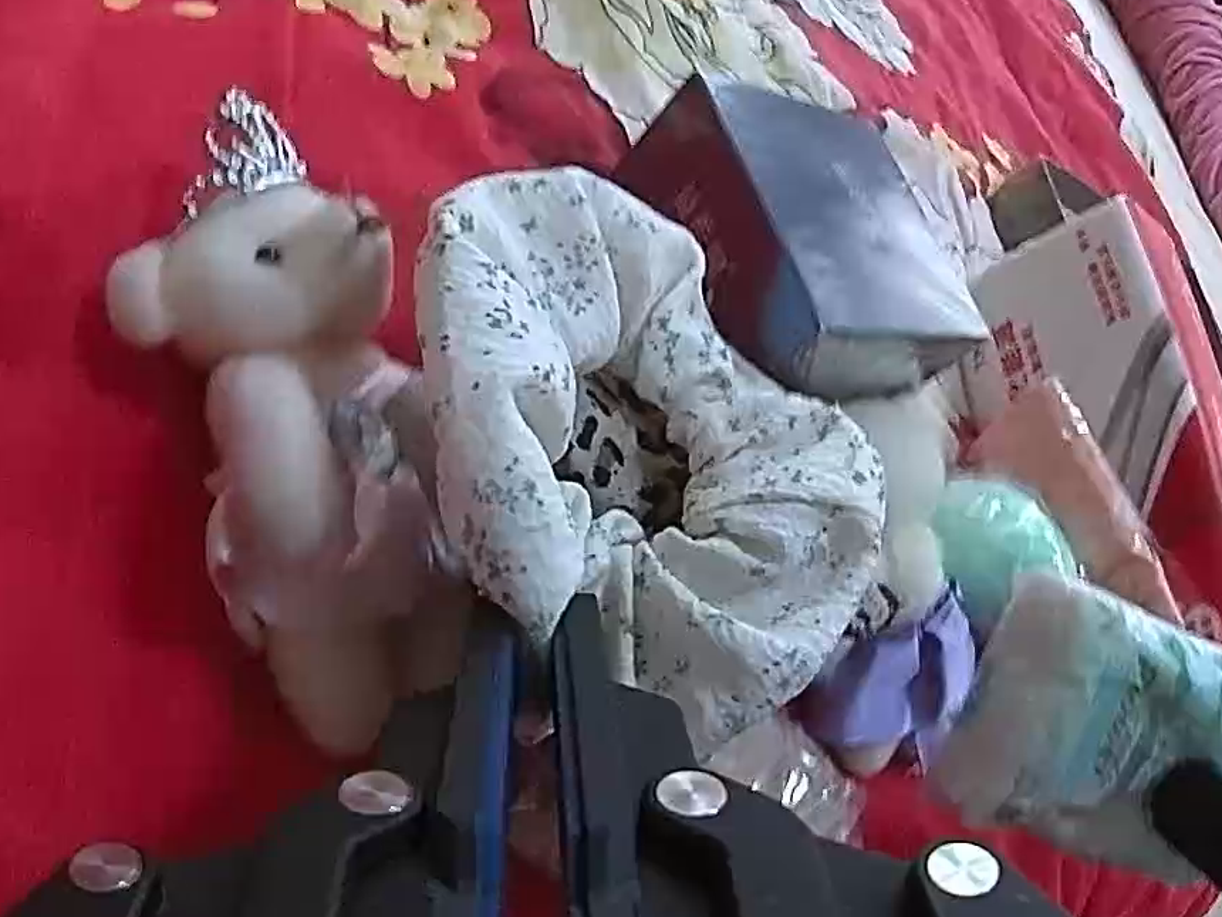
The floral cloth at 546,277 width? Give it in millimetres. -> 91 millimetres.
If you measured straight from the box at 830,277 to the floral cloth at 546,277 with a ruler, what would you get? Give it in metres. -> 0.073 metres.
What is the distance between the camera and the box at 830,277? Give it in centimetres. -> 18.0 centimetres.
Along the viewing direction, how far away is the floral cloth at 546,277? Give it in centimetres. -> 14.1 centimetres.
